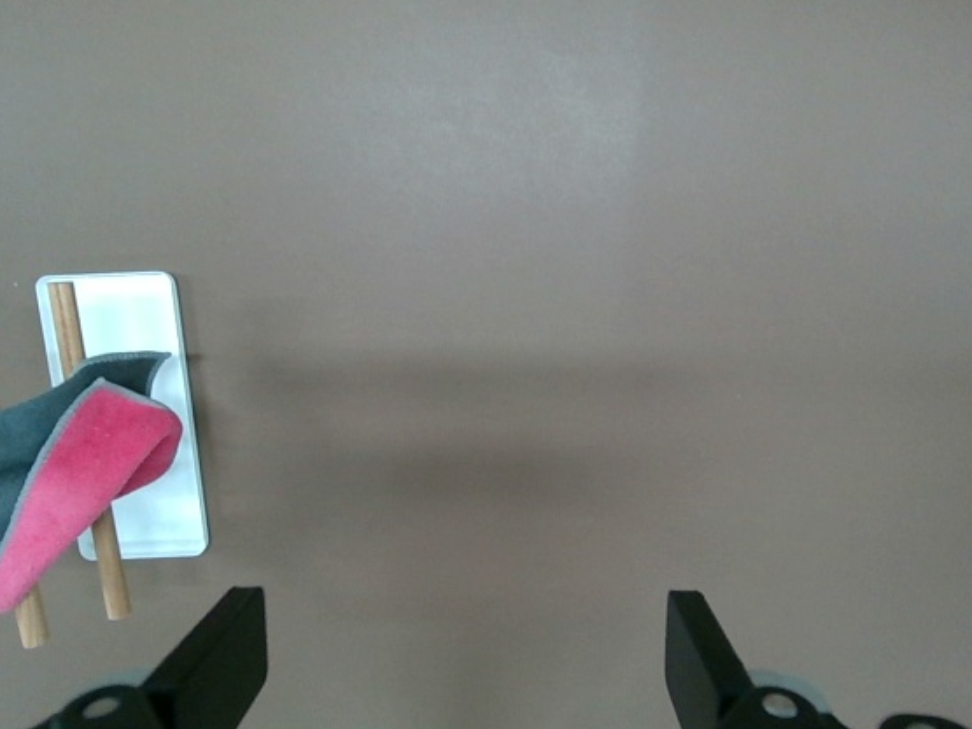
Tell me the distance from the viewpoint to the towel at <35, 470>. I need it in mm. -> 412 mm
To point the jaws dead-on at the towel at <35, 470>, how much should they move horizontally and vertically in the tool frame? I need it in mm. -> 283 mm left, 36 mm down
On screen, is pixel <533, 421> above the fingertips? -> yes
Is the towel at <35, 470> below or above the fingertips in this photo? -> above
